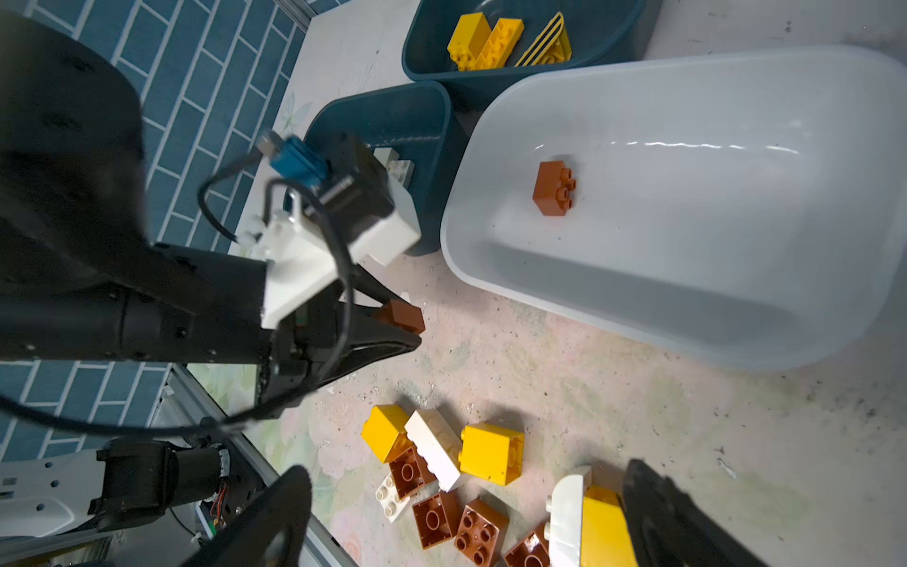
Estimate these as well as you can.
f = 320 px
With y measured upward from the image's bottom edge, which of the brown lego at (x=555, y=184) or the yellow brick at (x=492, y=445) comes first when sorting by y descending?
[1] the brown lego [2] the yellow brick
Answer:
[1] the brown lego
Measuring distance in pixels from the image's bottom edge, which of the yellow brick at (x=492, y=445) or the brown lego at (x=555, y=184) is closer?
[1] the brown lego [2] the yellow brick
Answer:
[2] the yellow brick
